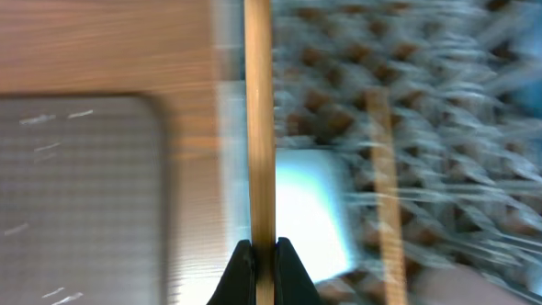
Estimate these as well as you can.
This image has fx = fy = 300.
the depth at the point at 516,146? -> Roughly 31.7 centimetres from the viewpoint.
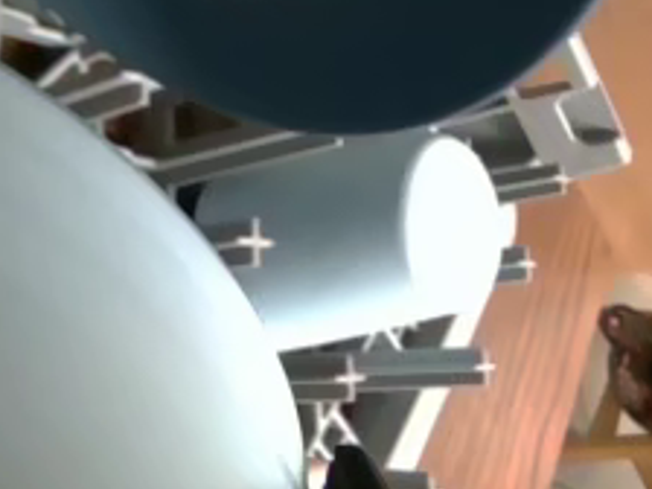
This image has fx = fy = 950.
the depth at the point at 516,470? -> Roughly 53.8 centimetres from the viewpoint.
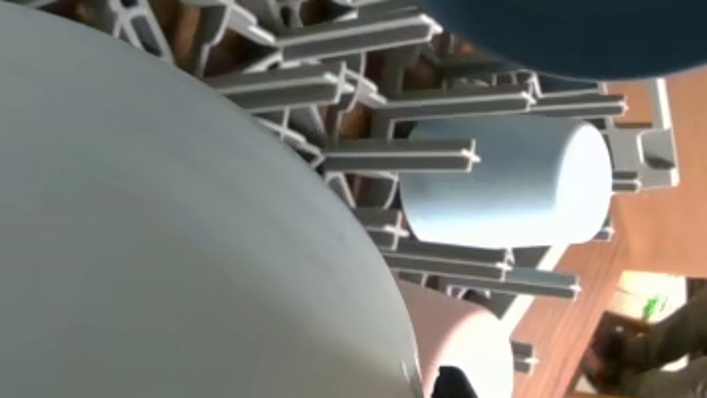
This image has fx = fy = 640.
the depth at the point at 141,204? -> Roughly 7.1 centimetres from the viewpoint.
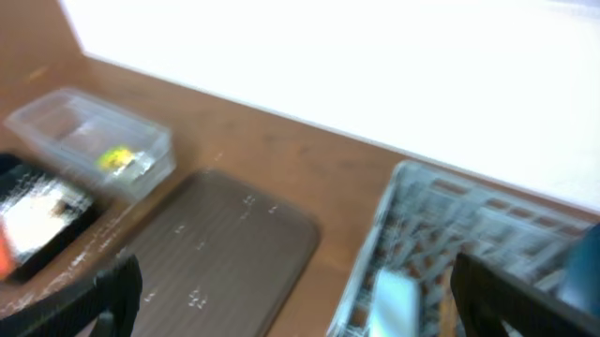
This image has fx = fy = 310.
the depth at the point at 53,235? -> Roughly 53.4 centimetres from the viewpoint.
